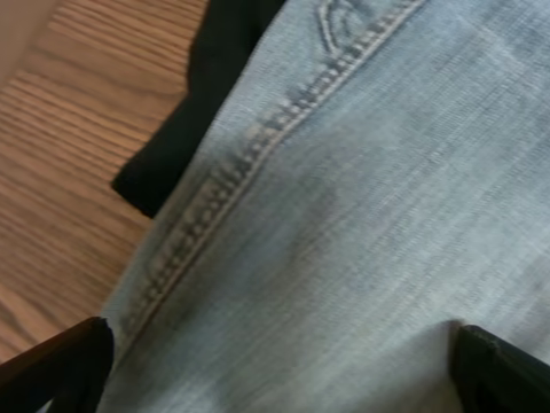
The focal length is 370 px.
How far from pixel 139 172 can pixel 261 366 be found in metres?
0.077

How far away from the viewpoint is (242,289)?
0.346 ft

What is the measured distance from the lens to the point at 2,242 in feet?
0.588

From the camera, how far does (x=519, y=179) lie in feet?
0.343

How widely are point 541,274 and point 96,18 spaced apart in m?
0.231

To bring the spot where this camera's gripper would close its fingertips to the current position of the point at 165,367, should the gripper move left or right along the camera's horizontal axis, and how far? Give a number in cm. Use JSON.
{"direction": "left", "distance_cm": 3.3}

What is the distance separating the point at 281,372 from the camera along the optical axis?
0.335 feet

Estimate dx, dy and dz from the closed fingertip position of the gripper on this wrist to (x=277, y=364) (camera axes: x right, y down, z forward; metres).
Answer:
(-0.001, 0.010, 0.007)

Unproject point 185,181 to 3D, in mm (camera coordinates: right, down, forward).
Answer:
(-26, -7, 111)

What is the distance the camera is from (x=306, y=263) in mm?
103

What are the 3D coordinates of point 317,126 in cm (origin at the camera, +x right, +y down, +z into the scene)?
(1.3, -2.3, 10.9)

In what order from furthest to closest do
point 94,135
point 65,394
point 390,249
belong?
point 94,135, point 390,249, point 65,394

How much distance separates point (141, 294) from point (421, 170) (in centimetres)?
8.8

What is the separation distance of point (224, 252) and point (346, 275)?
0.035 metres

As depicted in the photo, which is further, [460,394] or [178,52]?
[178,52]

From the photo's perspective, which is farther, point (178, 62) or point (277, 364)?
point (178, 62)

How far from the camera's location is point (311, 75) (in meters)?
0.116

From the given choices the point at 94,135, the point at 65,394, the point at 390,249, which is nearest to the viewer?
the point at 65,394

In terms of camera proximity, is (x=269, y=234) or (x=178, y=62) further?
(x=178, y=62)

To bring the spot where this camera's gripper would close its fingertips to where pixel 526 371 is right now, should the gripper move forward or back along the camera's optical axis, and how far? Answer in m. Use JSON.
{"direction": "back", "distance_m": 0.027}

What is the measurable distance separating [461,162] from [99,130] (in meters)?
0.163

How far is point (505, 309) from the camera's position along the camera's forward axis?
9.5cm

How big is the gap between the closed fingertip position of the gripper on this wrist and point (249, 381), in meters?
0.020

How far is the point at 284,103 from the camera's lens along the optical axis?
11.2 centimetres

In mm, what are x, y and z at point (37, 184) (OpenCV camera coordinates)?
(-116, -11, 183)

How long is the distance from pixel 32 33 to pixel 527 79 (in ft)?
0.775

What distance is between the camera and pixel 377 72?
11.7 centimetres
